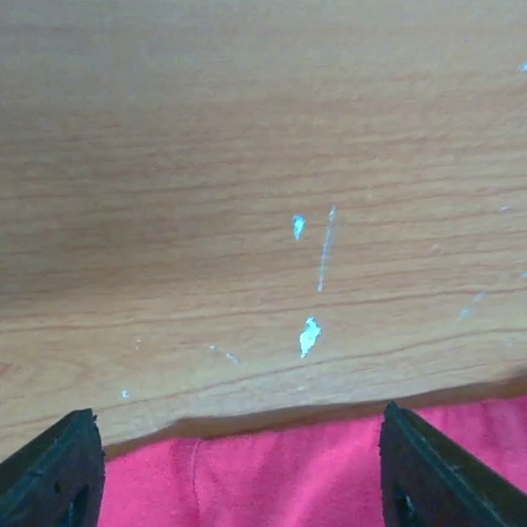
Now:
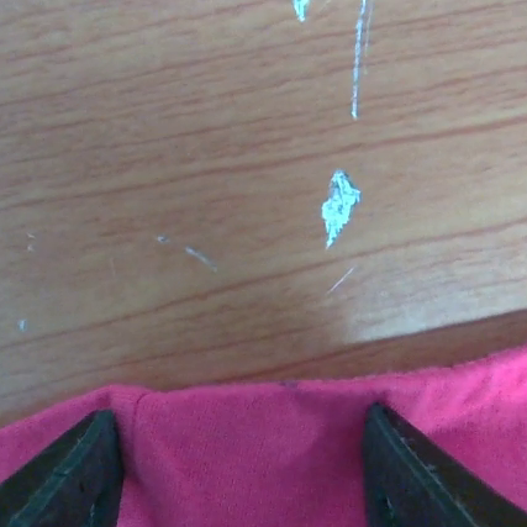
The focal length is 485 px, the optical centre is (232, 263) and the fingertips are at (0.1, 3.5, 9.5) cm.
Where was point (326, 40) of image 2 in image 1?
[308, 250]
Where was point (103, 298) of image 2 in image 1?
[175, 379]
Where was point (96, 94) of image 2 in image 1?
[187, 265]
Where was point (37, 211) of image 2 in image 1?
[145, 327]
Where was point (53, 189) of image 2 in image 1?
[156, 315]
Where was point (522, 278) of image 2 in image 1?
[399, 380]
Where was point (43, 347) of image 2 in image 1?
[135, 408]
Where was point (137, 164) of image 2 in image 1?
[204, 305]
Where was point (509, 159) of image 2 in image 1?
[393, 317]
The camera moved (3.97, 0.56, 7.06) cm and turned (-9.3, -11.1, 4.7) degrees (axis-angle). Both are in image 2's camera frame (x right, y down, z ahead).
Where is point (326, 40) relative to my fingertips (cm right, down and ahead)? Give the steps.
Match in image 1: (308, 250)
Lens distortion: small
Without the rotation = (308, 250) rotated by (9.3, 11.1, -4.7) degrees = (406, 156)
Disparity in y = 156 - 40 = 116 px
Pixels from centre = 156 - 263 = -107 px
Depth = (focal length * move down - pixels from centre * move ahead) / disparity = (485 * 0.56 - (-107) * 7.06) / 116 = (271.6 - (-755.42)) / 116 = 1027.02 / 116 = 8.9 cm
Right of the camera = (x - centre x) * depth / focal length = (326 - 232) * 8.9 / 485 = 1.7 cm
Down from the camera = (y - centre y) * depth / focal length = (40 - 263) * 8.9 / 485 = -4.1 cm
Offset = (right, down, depth) - fingertips = (1.7, -4.1, 8.9) - (0.1, 3.5, 9.5) = (1.6, -7.6, -0.6) cm
Would the fingertips close on that exact spot? no
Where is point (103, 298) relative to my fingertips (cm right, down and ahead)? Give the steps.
Match in image 1: (175, 379)
Lens distortion: small
Without the rotation = (175, 379) rotated by (9.3, 11.1, -4.7) degrees = (276, 298)
Disparity in x = 276 - 103 = 173 px
Pixels from centre = 276 - 232 = 44 px
Depth = (focal length * move right - pixels from centre * move ahead) / disparity = (485 * 3.97 - 44 * 7.06) / 173 = (1925.45 - 310.64) / 173 = 1614.81 / 173 = 9.3 cm
Right of the camera = (x - centre x) * depth / focal length = (103 - 232) * 9.3 / 485 = -2.5 cm
Down from the camera = (y - centre y) * depth / focal length = (298 - 263) * 9.3 / 485 = 0.7 cm
Offset = (right, down, depth) - fingertips = (-2.5, 0.7, 9.3) - (0.1, 3.5, 9.5) = (-2.6, -2.8, -0.2) cm
Would the fingertips close on that exact spot? no
